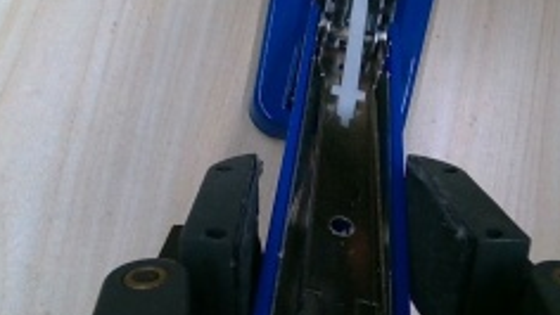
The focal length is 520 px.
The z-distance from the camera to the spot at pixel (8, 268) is 152 mm.
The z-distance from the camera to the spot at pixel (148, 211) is 159 mm.
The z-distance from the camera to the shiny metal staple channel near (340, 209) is 85 mm.
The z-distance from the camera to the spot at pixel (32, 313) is 149 mm.
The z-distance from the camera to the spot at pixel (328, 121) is 100 mm.
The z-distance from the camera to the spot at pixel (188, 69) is 172 mm.
